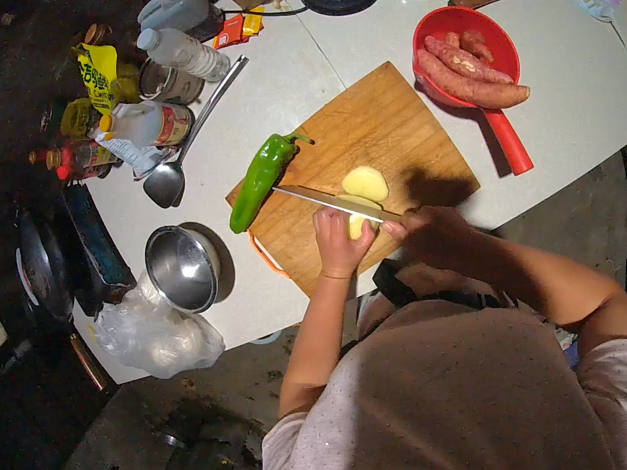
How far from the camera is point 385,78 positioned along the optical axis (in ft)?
1.29

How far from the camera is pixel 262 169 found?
1.448 ft

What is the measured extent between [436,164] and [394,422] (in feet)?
1.29

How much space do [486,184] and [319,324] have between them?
38.4 centimetres

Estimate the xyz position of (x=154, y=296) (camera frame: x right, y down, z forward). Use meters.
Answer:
(-0.377, 0.139, 0.552)

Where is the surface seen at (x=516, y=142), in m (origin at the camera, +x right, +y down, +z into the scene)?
(0.290, -0.139, 0.300)

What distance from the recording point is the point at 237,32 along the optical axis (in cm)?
41.6

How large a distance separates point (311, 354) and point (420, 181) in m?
0.33

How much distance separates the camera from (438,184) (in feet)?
1.41

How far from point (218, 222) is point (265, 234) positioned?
0.11 metres

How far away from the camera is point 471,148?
1.360ft

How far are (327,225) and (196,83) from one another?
38.9 centimetres

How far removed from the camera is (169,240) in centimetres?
57.7

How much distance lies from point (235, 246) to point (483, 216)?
498mm

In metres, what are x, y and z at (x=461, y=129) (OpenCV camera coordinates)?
(0.262, -0.194, 0.414)

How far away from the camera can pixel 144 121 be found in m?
0.38

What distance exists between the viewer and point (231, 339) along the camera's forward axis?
64.2 centimetres

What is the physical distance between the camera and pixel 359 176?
1.438 feet
